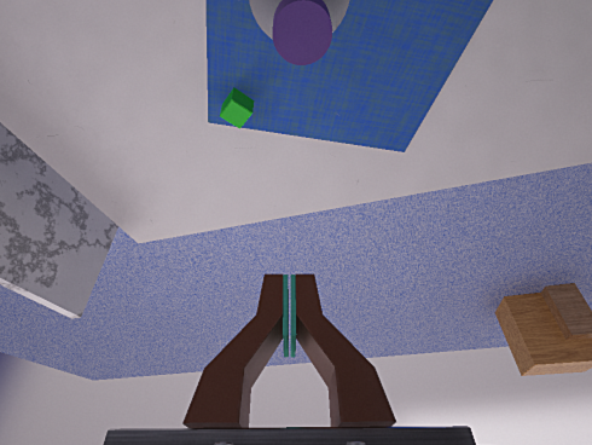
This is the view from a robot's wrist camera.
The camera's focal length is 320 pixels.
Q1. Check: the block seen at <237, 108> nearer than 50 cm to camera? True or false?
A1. true

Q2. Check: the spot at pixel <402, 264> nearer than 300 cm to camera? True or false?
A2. true

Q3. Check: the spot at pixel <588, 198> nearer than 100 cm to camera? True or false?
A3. false

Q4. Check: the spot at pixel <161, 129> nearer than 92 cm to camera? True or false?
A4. true

